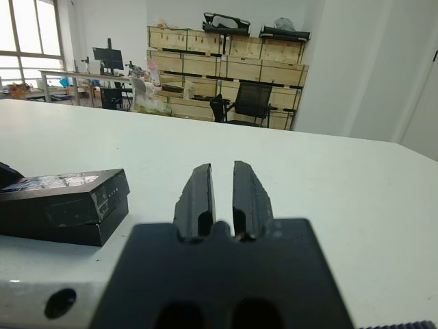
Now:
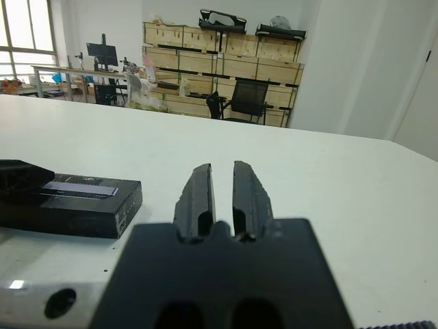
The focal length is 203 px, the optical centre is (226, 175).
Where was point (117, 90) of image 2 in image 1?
[123, 93]
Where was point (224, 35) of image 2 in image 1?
[227, 38]
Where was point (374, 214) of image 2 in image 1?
[375, 222]
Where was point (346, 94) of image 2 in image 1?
[351, 95]
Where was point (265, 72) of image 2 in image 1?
[269, 74]
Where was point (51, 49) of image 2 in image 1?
[58, 54]
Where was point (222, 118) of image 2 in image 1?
[225, 120]
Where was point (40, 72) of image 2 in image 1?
[48, 77]
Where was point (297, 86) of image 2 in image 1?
[301, 88]
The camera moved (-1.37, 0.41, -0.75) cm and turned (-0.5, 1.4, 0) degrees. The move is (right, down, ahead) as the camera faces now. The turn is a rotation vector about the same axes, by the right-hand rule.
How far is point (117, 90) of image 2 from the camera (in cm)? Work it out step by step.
In image 1: (123, 93)
Lens distortion: small
Corrected for the turn = (123, 93) rotated by (0.5, -1.4, 0) degrees = (116, 90)
Parallax in x = 116 - 117 = -1 px, too small to triangulate
Estimated depth ≈ 330.0 cm
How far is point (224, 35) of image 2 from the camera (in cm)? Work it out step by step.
In image 1: (227, 38)
Lens distortion: small
Corrected for the turn = (227, 38) rotated by (0.5, -1.4, 0) degrees = (222, 35)
Parallax in x = 222 - 224 = -2 px, too small to triangulate
Estimated depth ≈ 244.8 cm
